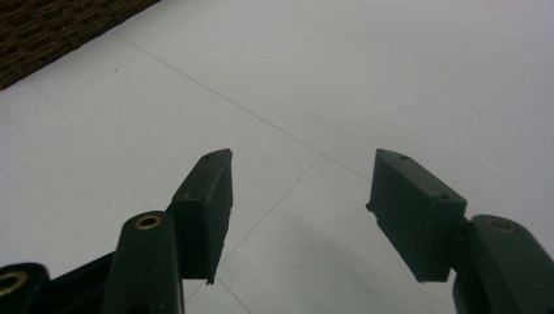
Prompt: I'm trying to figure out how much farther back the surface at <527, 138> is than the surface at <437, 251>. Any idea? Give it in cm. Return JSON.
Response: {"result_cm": 9.1}

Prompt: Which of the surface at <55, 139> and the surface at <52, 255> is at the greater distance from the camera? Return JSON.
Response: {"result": "surface at <55, 139>"}

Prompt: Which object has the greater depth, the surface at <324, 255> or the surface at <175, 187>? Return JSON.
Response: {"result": "surface at <175, 187>"}

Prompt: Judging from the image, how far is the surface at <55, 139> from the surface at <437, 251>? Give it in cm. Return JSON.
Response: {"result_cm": 25.9}

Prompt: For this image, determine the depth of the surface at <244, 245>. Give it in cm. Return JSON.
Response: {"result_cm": 14.8}

